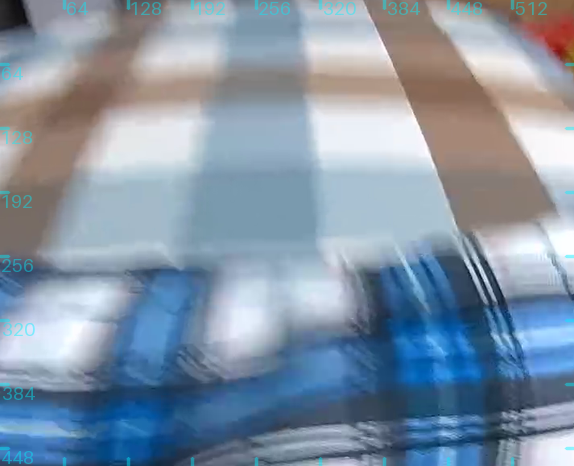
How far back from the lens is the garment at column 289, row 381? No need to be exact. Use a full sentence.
From the viewpoint of this photo, the garment at column 289, row 381 is 13 centimeters away.
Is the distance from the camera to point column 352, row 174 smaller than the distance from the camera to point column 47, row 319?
Nope.
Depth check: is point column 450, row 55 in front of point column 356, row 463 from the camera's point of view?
Nope.
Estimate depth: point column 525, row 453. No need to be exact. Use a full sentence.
Point column 525, row 453 appears at a camera distance of 11 centimeters.
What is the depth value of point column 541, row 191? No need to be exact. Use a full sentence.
Seen from the camera, point column 541, row 191 lies at a depth of 25 centimeters.
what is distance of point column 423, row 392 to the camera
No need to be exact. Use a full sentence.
Point column 423, row 392 has a depth from the camera of 12 centimeters.
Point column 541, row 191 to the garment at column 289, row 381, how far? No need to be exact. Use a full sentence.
The Euclidean distance from point column 541, row 191 to the garment at column 289, row 381 measures 19 centimeters.
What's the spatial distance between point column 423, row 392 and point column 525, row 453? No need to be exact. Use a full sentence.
Going straight from point column 423, row 392 to point column 525, row 453 covers 3 centimeters.
